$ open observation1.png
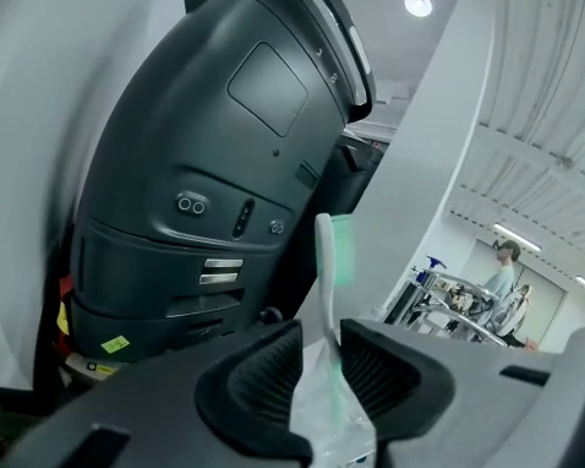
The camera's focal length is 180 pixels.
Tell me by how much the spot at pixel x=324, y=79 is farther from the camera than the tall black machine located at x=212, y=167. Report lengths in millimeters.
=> It's 50 millimeters farther away.
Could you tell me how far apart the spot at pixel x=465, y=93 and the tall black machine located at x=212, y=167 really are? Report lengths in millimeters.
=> ~847 millimeters
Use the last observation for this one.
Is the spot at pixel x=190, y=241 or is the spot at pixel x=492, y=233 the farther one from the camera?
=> The spot at pixel x=492, y=233 is further.
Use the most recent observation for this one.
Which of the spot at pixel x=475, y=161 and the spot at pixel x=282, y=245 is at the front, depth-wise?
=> The spot at pixel x=282, y=245 is nearer the lens.
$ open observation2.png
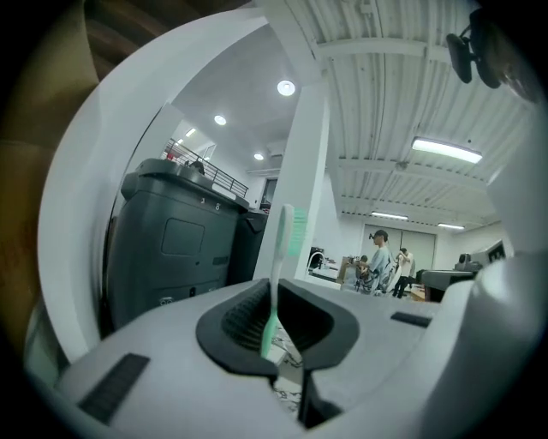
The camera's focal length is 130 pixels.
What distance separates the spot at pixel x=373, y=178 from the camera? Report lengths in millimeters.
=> Estimated at 2600 millimeters.
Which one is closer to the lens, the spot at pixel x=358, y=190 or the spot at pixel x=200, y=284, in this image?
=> The spot at pixel x=200, y=284 is nearer the lens.
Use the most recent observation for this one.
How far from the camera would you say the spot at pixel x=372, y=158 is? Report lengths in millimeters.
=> Maybe 1976 millimeters.
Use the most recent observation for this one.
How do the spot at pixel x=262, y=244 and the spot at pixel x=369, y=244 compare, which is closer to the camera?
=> Closer: the spot at pixel x=262, y=244
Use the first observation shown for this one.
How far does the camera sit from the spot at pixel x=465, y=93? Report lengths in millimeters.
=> I'd estimate 385 millimeters.
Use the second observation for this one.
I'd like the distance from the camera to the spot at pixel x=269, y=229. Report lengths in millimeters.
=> The camera is 762 millimeters from the spot at pixel x=269, y=229.
